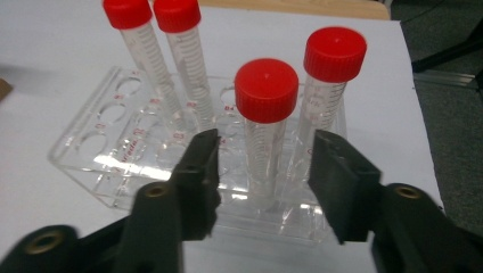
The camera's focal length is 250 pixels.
What's the actual width across the red cap near (265, 77)?

about 2.0cm

